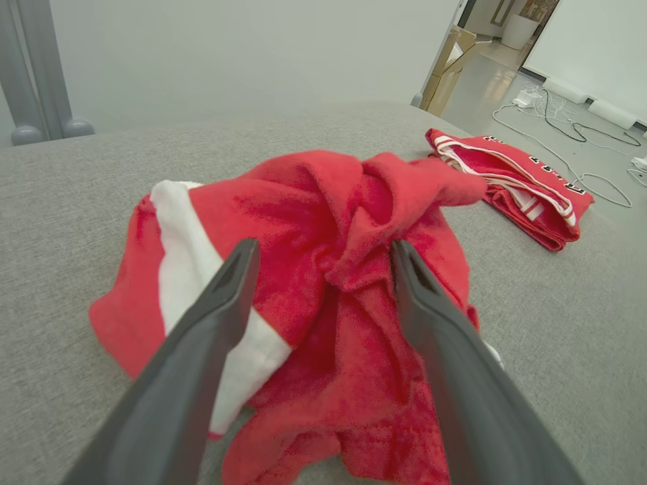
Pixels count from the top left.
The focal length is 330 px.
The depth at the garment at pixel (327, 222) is 10.6 centimeters.
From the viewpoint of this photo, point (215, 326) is 7.3 centimeters away.
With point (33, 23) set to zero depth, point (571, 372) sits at -16.4 centimeters.
